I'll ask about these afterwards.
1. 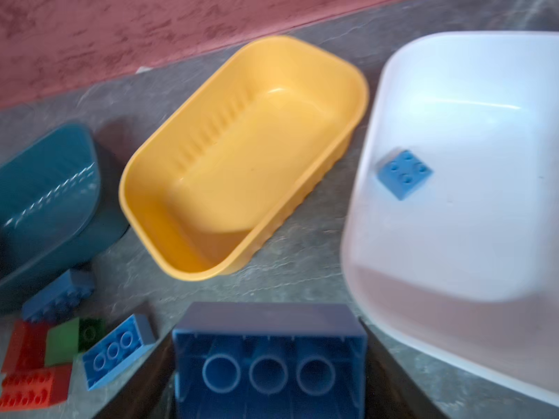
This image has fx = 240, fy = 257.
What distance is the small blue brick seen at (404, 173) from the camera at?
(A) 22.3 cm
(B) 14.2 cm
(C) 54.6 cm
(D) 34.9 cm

(A) 22.3 cm

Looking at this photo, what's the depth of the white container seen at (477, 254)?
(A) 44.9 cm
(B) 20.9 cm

(B) 20.9 cm

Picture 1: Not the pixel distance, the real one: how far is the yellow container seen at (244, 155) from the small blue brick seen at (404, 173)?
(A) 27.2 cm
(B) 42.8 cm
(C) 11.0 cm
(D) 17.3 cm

(D) 17.3 cm

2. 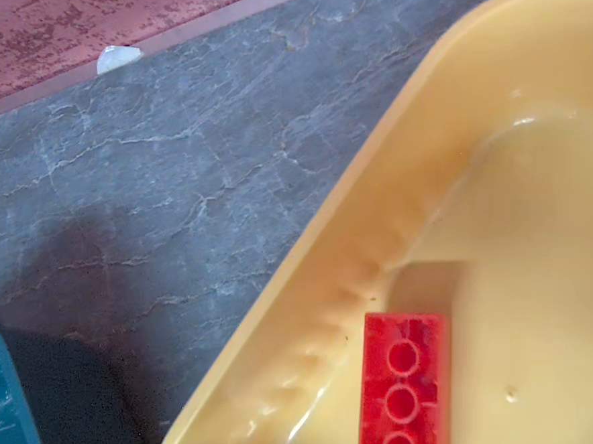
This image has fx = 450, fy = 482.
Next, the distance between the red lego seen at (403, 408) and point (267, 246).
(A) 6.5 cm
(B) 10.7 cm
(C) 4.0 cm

(B) 10.7 cm

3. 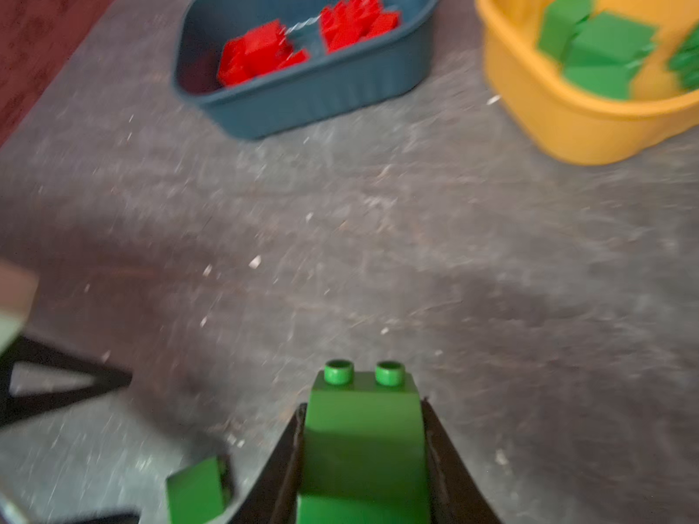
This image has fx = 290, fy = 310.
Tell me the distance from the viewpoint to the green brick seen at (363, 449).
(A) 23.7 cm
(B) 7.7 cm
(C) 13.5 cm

(B) 7.7 cm

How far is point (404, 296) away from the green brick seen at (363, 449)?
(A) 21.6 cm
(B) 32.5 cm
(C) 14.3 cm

(C) 14.3 cm

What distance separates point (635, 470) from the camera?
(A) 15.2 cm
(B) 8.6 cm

(A) 15.2 cm

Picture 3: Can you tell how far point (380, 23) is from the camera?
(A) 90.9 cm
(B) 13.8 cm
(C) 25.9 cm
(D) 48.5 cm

(C) 25.9 cm

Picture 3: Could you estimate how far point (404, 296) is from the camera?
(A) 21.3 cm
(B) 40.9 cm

(A) 21.3 cm

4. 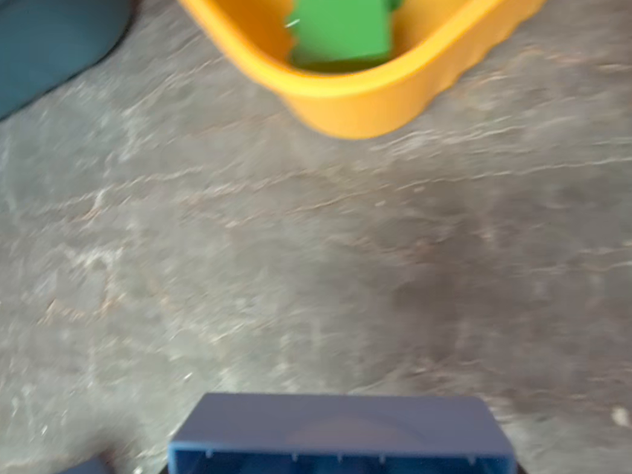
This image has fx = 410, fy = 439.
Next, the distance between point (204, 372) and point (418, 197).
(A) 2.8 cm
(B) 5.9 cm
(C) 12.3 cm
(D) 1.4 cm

(C) 12.3 cm

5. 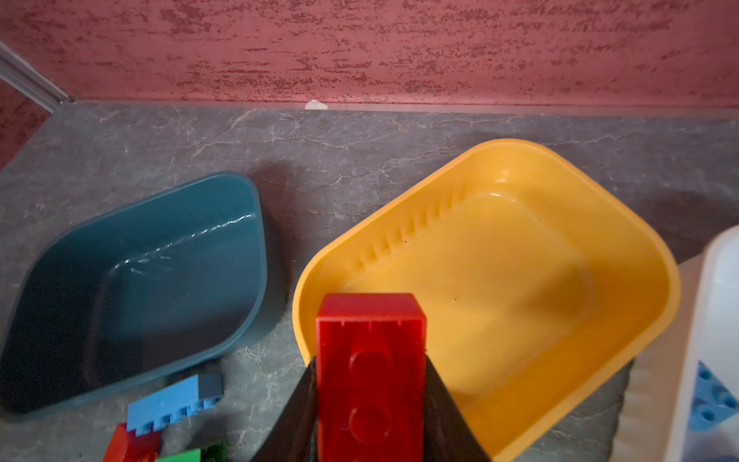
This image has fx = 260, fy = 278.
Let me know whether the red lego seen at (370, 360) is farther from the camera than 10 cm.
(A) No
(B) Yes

(A) No

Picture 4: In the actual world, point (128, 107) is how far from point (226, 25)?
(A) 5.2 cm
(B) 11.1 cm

(B) 11.1 cm

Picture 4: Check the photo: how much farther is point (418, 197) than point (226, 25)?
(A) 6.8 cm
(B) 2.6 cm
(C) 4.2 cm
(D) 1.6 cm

(C) 4.2 cm

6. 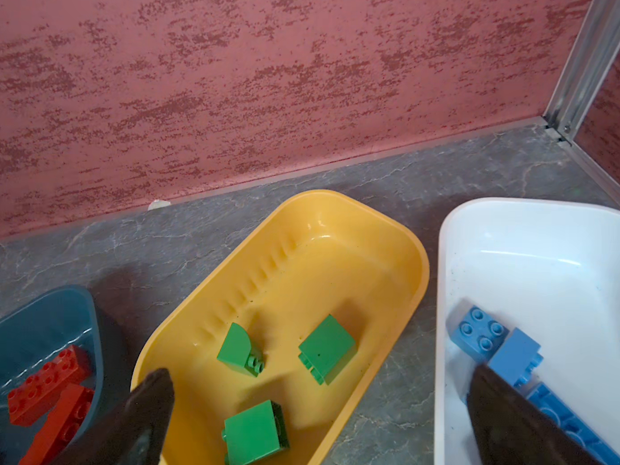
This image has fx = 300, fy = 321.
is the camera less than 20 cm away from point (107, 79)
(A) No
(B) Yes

(A) No

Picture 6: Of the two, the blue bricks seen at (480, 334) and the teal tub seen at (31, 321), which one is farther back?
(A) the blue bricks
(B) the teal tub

(B) the teal tub

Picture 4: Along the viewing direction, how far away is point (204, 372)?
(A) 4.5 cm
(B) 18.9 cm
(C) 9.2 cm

(B) 18.9 cm

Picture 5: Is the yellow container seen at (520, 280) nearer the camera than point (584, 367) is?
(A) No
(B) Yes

(A) No

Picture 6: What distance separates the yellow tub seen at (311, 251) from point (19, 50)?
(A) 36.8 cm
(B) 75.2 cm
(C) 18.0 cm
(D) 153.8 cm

(A) 36.8 cm

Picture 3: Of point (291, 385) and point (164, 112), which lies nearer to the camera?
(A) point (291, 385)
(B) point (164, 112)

(A) point (291, 385)

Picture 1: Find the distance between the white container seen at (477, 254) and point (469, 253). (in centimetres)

0.5 cm.

